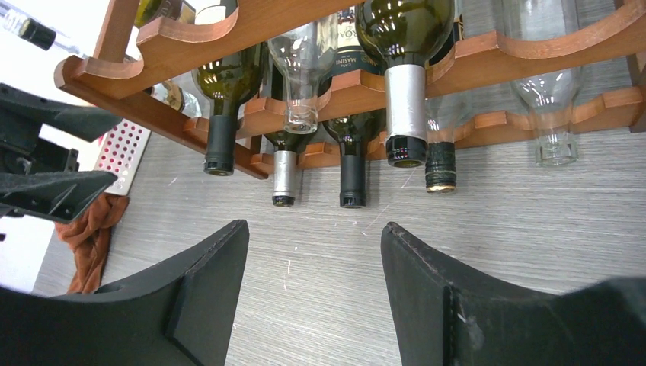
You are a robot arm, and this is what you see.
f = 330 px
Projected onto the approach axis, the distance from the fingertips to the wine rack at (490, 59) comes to 5 in.
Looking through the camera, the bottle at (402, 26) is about 9 in away.
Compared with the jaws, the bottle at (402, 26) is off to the right.
